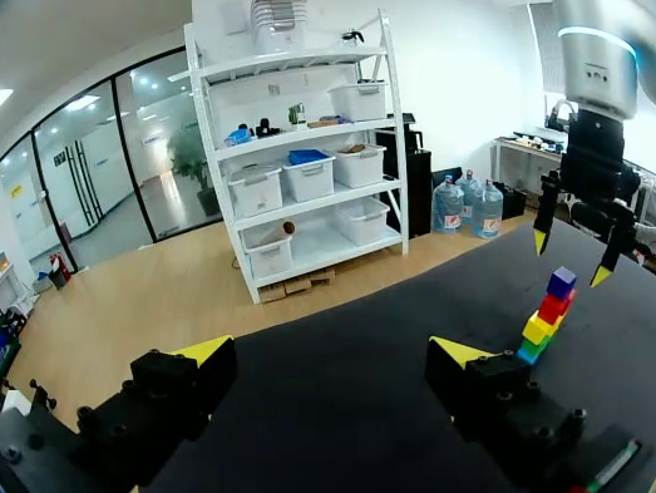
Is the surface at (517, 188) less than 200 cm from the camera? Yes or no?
No.
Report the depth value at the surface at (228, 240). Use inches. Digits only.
97.1
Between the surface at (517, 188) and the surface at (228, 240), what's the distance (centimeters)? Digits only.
329.8
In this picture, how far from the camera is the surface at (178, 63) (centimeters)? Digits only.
192.1
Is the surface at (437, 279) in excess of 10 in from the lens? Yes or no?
Yes.
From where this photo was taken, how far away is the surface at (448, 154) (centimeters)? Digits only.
228.5
